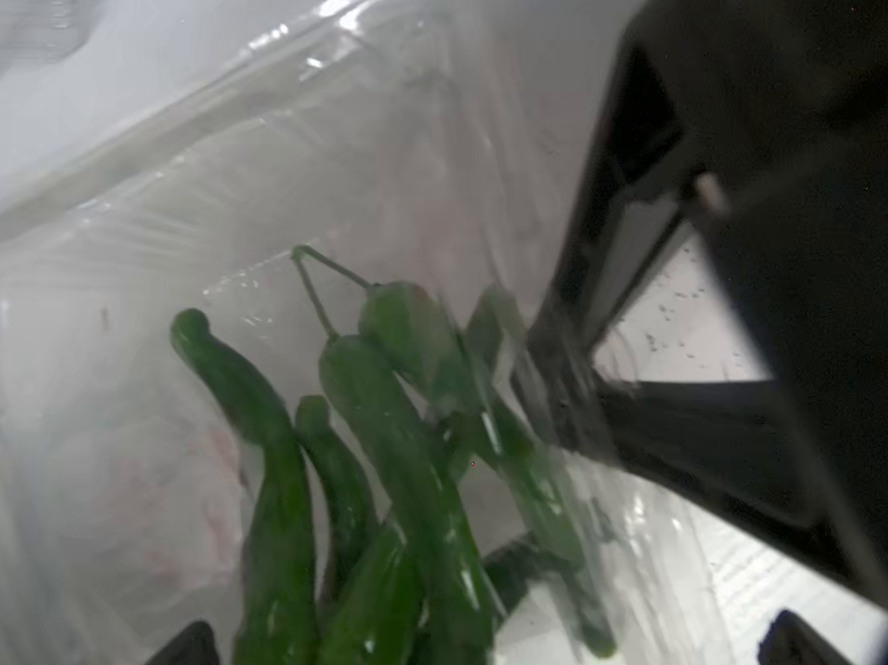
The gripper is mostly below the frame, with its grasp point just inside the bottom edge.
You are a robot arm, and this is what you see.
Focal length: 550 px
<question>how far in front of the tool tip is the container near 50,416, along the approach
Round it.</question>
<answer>5 inches</answer>
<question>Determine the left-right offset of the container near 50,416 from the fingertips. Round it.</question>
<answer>7 inches left</answer>
